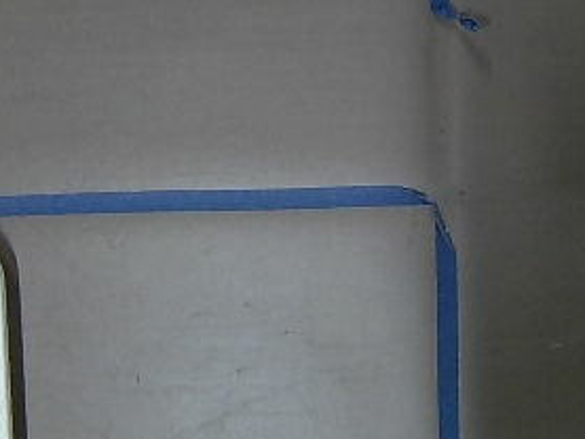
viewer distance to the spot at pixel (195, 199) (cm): 47.7
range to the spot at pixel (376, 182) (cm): 46.3
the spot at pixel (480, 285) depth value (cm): 46.1
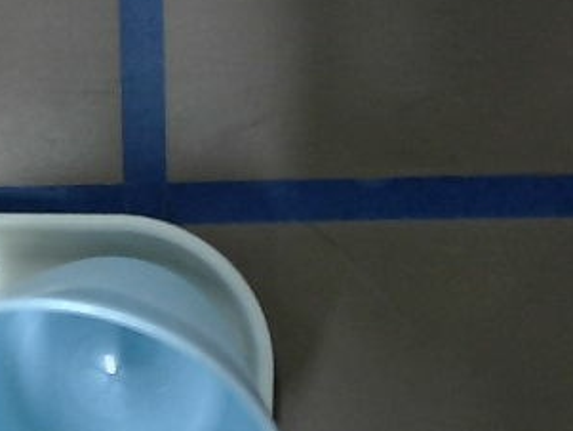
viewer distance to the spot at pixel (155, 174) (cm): 20.1
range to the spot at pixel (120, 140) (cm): 19.9
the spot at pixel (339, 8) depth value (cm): 19.8
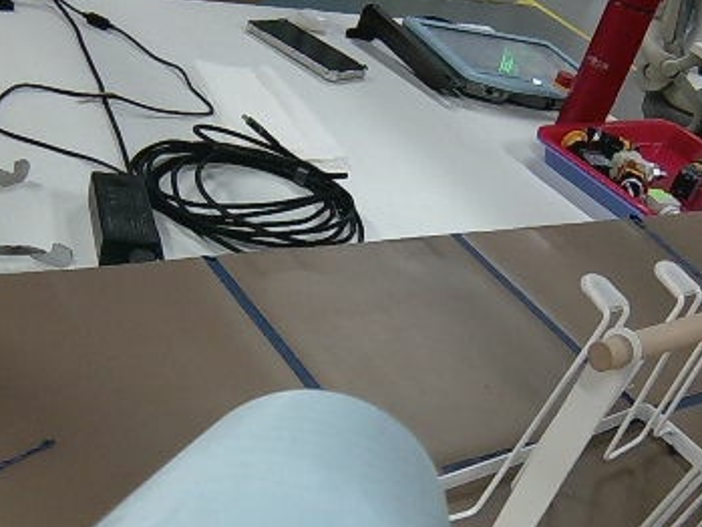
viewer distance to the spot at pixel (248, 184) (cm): 93.6
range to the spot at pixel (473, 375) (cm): 65.0
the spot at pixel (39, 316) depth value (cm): 57.5
